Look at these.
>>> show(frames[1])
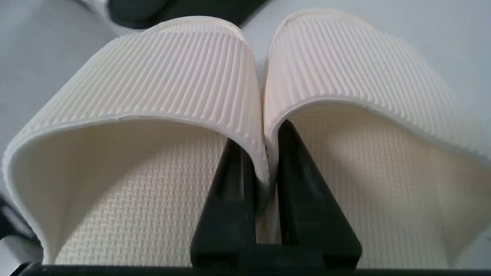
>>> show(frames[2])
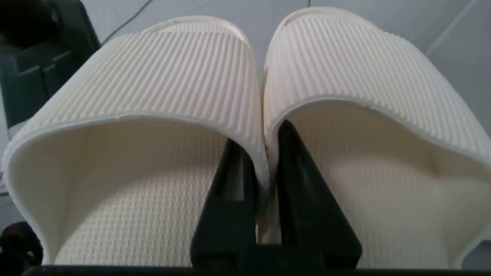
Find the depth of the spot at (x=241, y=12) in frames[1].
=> 292 mm
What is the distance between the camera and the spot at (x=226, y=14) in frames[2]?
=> 752 mm
